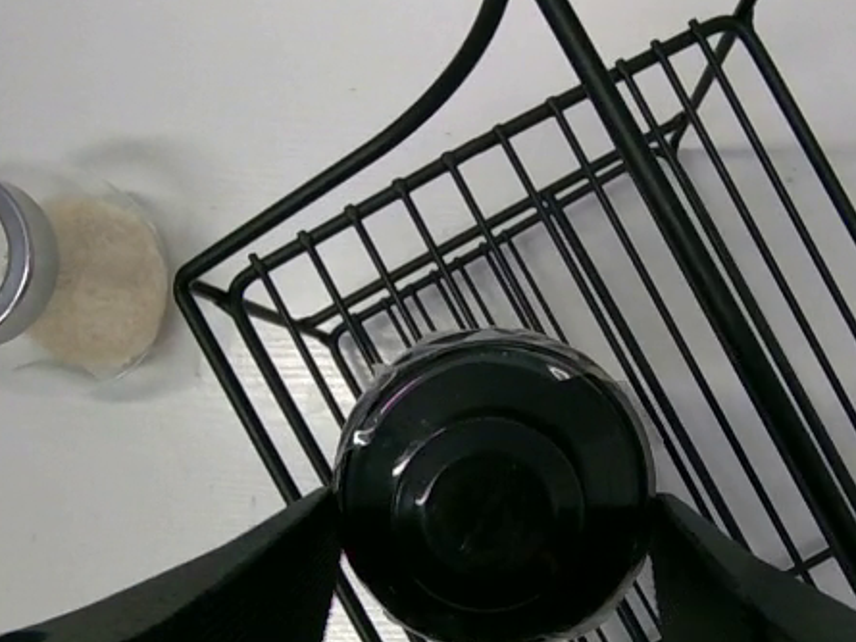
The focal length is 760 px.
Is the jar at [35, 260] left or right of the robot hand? Left
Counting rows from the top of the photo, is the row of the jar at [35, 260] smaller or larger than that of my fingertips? Smaller
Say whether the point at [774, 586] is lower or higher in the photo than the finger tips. Lower
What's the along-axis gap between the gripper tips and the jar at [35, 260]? Roughly 14cm
